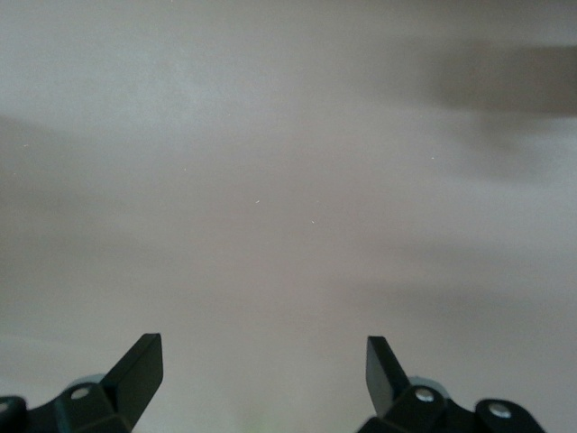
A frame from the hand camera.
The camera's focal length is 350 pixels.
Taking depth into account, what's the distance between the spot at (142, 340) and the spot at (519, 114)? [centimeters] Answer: 58.3
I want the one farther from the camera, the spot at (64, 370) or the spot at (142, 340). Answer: spot at (64, 370)
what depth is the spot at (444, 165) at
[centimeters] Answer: 53.6
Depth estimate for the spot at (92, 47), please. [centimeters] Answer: 54.7
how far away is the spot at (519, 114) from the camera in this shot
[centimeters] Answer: 51.3
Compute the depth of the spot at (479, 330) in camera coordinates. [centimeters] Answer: 57.9
